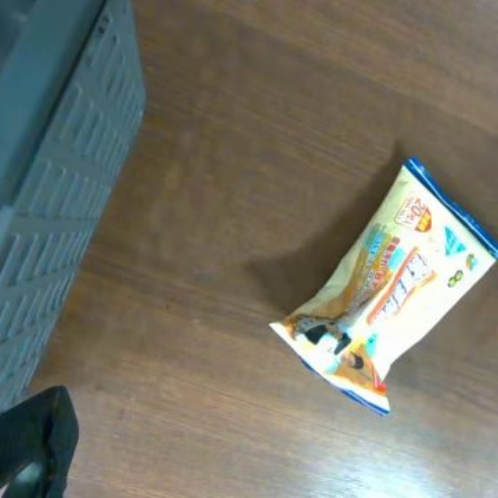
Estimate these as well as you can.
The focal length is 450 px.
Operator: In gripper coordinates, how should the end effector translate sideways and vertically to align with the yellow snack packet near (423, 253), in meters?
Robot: Right: 0.113 meters; down: 0.113 meters
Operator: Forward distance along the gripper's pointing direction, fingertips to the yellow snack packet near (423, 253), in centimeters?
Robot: 30.1 centimeters
